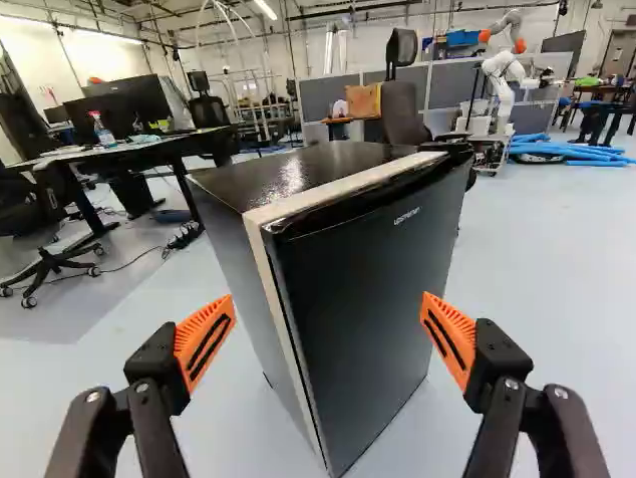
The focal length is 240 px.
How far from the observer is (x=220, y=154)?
2.597 metres

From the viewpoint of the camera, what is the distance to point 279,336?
0.426 metres

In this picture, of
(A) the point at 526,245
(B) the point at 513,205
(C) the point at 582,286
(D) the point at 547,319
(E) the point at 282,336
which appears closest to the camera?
(E) the point at 282,336

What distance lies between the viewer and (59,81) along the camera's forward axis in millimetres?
4797

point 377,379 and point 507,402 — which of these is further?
point 377,379

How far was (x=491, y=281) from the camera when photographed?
127.6 cm

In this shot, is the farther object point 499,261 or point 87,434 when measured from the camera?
point 499,261

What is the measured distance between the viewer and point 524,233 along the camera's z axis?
1644mm

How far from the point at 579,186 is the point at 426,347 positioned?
9.249ft

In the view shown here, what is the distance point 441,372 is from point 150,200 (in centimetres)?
363.2

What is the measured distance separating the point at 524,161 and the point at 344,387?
3.839 m

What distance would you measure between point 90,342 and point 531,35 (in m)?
11.018

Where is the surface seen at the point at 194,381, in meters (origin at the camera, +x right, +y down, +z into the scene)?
(-0.068, 0.078, 0.131)

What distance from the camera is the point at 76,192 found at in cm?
218.5

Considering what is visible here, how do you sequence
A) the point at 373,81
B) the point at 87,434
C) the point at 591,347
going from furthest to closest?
the point at 373,81
the point at 591,347
the point at 87,434

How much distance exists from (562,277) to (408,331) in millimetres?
1291

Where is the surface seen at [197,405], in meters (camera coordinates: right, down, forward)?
(-0.453, 0.623, 0.887)

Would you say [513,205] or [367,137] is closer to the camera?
[513,205]

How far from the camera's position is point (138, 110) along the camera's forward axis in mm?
1883

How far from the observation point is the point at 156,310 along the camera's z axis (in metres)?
1.384

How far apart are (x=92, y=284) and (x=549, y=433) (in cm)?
234.1

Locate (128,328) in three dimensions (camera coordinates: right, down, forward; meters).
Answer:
(-1.005, 0.479, 1.284)

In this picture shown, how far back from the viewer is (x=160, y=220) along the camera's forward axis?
8.818ft
